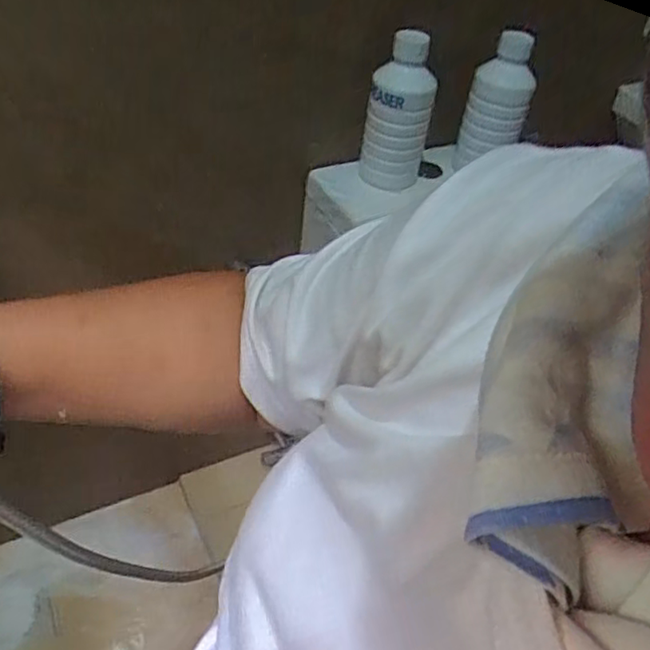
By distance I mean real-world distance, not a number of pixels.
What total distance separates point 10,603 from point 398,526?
125.7 centimetres

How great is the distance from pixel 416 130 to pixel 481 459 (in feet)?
2.681

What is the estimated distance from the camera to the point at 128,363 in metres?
0.349

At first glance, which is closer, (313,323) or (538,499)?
(538,499)

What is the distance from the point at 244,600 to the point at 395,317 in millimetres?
140

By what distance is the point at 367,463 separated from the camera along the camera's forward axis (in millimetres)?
250

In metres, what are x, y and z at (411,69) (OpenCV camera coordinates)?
(0.118, -0.348, 0.849)

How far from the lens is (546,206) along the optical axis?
0.241 metres

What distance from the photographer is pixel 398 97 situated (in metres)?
0.855

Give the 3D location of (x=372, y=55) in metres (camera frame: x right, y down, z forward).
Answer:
(0.063, -0.356, 0.822)

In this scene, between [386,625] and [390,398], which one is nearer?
[386,625]

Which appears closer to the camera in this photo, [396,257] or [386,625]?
[386,625]

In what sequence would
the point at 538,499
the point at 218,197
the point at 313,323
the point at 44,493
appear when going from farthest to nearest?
the point at 44,493, the point at 218,197, the point at 313,323, the point at 538,499

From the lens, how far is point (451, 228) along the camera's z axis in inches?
10.34

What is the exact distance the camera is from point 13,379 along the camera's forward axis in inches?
12.78

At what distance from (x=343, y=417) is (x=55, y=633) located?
1.201m

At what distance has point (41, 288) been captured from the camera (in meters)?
1.015

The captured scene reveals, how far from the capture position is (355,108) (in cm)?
91.5

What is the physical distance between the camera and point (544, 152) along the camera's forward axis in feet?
0.873

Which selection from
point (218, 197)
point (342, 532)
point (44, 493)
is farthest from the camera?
point (44, 493)

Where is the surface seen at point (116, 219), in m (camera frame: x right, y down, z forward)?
(-0.305, -0.153, 0.909)

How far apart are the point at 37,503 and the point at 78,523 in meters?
0.093
